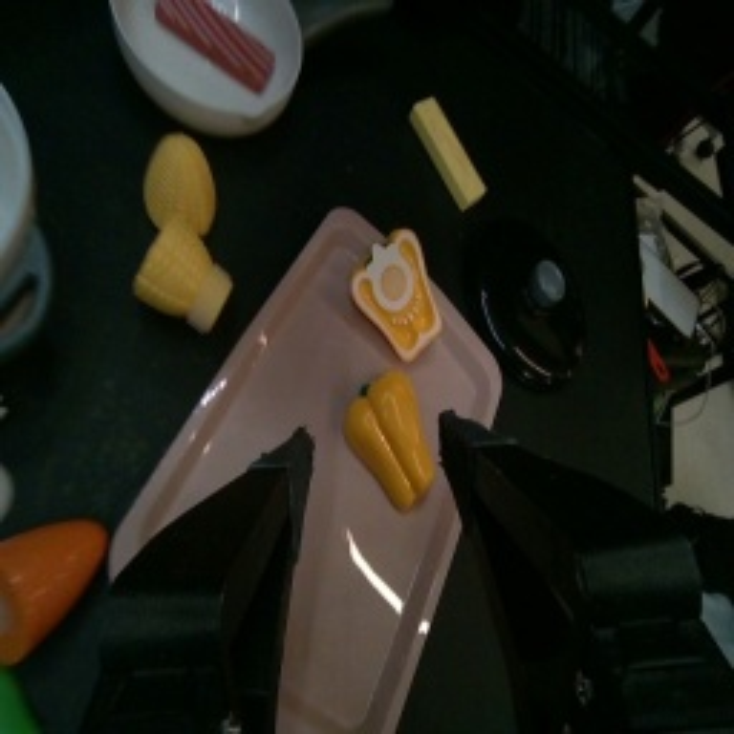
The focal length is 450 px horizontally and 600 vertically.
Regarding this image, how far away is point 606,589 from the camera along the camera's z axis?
7.1 centimetres

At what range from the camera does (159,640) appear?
6.8cm

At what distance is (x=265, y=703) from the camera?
0.319 ft

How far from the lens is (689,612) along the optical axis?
0.072m

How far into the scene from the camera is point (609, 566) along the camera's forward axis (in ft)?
0.236

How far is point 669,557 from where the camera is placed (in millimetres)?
72
